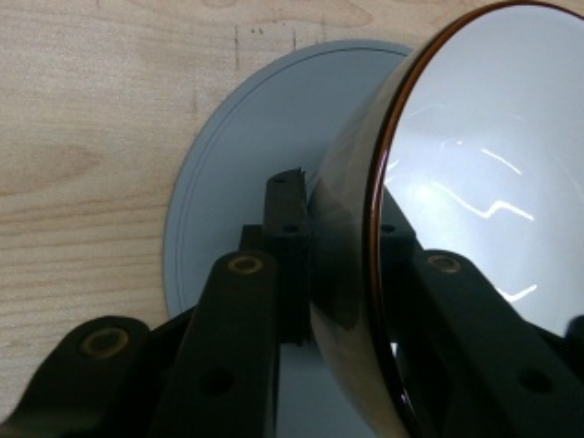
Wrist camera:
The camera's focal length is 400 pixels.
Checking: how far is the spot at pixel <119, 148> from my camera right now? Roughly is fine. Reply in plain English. 121 mm or so.
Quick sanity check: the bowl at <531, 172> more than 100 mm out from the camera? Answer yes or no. Yes
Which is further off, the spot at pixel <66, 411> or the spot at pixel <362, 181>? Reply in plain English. Farther: the spot at pixel <362, 181>
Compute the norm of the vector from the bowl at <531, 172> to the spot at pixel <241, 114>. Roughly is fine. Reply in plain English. approx 116 mm
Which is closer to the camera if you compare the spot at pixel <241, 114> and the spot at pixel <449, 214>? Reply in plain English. The spot at pixel <241, 114>, by the look of it.
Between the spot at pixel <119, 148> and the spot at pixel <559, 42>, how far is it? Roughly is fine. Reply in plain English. Straight line: 134 mm.
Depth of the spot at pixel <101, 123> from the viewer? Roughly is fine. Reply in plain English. Its depth is about 120 mm.
